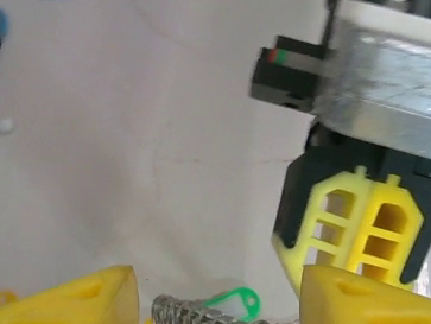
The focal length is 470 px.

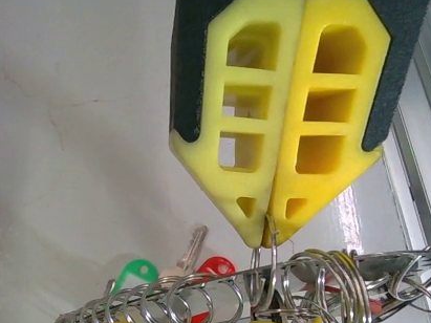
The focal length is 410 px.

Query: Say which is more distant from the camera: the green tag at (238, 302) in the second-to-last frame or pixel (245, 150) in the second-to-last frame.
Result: pixel (245, 150) in the second-to-last frame
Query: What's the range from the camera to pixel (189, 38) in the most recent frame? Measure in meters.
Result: 0.086 m
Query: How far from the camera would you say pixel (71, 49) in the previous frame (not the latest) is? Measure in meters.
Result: 0.455 m
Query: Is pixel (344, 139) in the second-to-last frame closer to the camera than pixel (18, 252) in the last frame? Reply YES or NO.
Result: YES
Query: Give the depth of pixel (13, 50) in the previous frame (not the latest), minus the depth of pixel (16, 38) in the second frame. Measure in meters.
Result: 0.132 m
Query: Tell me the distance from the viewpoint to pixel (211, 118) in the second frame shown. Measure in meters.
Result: 0.093 m
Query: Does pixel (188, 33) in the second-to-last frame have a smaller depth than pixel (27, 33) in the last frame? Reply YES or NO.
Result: NO
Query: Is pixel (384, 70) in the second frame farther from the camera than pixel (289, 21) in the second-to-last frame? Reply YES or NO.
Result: NO
